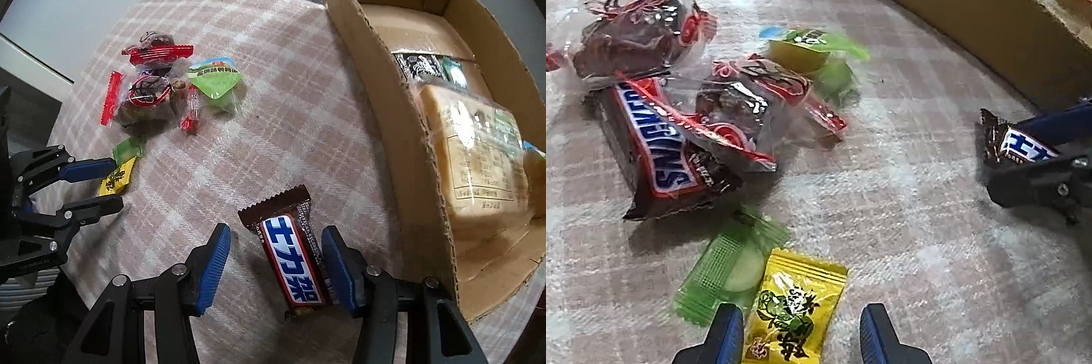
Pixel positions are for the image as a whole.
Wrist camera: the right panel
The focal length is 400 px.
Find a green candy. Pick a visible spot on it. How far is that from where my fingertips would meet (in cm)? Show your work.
Where the fingertips would meet: pixel (801, 315), depth ≈ 13.1 cm
Green candy: pixel (726, 271), depth ≈ 13.1 cm
Forward = object depth - fingertip depth = 13.1 - 13.1 = 0.0 cm
Right of the fingertips ≈ -2.5 cm
Down from the fingertips ≈ -1.5 cm
Straight-line distance = sqrt(forward^2 + right^2 + down^2) = sqrt(0.0^2 + (-2.5)^2 + (-1.5)^2) = 2.9 cm
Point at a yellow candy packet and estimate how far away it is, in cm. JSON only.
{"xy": [790, 323], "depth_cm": 12.3}
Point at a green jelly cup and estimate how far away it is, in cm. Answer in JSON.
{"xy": [816, 57], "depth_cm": 15.9}
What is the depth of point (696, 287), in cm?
12.6
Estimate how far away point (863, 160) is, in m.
0.171
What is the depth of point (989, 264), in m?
0.165
